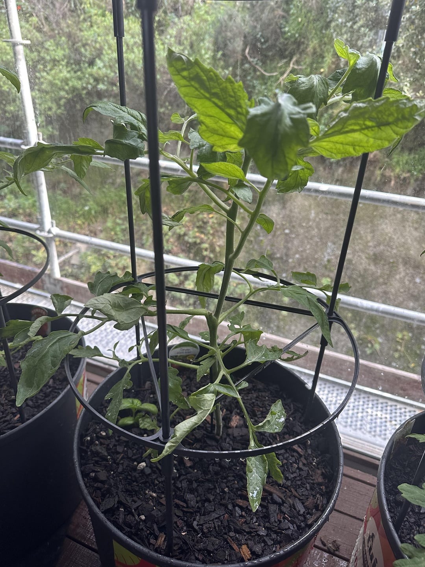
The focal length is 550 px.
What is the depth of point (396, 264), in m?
0.965
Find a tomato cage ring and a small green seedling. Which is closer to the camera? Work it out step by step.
Tomato cage ring: pixel (233, 454), depth ≈ 49.0 cm
Small green seedling: pixel (138, 414), depth ≈ 71.2 cm
Compare the depths: 49.0 < 71.2
Closer: tomato cage ring
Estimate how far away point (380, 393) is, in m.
1.028
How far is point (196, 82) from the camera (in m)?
0.414
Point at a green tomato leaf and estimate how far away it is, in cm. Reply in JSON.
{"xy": [211, 100], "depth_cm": 42.1}
